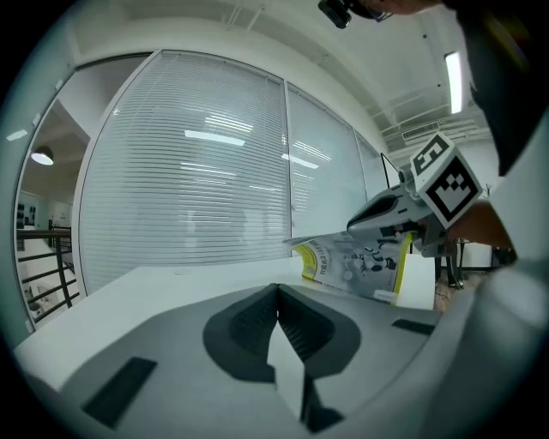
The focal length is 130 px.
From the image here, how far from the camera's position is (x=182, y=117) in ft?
1.54

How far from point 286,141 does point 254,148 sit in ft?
0.82

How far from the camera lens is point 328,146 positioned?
3.234 feet

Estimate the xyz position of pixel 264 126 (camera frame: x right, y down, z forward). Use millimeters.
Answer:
(-62, -579, 700)

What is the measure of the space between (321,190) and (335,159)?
1.366 ft

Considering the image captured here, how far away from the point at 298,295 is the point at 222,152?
0.68 m

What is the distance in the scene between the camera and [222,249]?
1.788ft

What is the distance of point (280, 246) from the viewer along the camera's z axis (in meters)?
0.69

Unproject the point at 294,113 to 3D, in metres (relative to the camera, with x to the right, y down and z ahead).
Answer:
(0.155, -0.825, 0.833)

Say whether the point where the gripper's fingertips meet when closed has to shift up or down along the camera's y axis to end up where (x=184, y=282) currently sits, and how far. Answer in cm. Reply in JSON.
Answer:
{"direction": "down", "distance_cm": 13.9}

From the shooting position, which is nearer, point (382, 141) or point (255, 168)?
point (255, 168)

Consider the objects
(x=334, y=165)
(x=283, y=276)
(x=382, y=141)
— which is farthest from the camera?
(x=382, y=141)

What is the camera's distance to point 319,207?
0.85 m

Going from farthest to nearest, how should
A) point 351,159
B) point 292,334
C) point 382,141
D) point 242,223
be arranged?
point 382,141 > point 351,159 > point 242,223 > point 292,334

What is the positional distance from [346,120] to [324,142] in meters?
0.80

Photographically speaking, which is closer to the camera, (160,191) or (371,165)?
(160,191)

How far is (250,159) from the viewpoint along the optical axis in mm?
643

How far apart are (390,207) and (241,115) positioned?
0.85 metres

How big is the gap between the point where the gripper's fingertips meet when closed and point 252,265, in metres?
0.48

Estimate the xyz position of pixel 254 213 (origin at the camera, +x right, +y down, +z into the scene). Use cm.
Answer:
(-10.0, -3.2, 63.2)

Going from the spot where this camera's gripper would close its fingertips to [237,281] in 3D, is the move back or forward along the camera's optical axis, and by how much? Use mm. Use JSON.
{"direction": "forward", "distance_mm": 263}

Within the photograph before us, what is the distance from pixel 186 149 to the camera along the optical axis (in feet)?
1.60

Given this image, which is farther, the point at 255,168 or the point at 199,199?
the point at 255,168

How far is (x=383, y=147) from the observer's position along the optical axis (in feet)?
6.62

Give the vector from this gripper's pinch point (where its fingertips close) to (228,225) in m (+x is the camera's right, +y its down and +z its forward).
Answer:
(-0.217, -0.028, 0.457)

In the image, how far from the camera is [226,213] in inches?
22.28

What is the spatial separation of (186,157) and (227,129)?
0.877 feet
